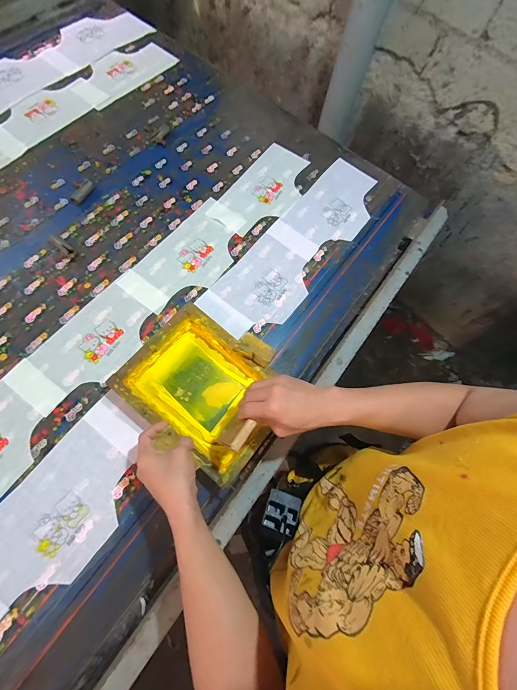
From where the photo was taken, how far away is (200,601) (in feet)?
1.098

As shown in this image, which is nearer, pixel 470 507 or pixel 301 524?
pixel 470 507

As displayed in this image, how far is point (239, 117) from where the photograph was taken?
31.61 inches

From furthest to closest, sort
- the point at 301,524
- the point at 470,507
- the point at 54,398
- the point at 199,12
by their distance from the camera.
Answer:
the point at 199,12
the point at 54,398
the point at 301,524
the point at 470,507

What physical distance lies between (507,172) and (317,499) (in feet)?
3.792

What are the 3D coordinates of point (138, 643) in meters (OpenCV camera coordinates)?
(-0.174, 0.433, 0.422)

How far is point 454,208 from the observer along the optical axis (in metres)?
1.118

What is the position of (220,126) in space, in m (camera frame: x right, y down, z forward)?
(-0.100, -0.585, 0.778)

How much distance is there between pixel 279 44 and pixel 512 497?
5.401 feet

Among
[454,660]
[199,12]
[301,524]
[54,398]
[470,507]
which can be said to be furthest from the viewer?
[199,12]

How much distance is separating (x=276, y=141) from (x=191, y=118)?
23.5cm

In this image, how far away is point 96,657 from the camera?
0.452 metres

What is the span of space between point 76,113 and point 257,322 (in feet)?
2.426

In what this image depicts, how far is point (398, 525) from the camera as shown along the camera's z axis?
0.893 ft

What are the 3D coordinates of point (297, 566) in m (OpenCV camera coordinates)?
(0.044, 0.251, 0.330)

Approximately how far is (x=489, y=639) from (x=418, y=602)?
0.153 ft

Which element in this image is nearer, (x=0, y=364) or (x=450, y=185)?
(x=0, y=364)

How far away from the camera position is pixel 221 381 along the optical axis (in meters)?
0.551

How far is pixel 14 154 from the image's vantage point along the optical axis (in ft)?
2.262

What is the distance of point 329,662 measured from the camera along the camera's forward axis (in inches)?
8.54

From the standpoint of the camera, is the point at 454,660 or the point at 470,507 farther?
the point at 470,507

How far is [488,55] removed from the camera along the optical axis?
2.675 ft

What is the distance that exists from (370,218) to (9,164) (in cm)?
87.0
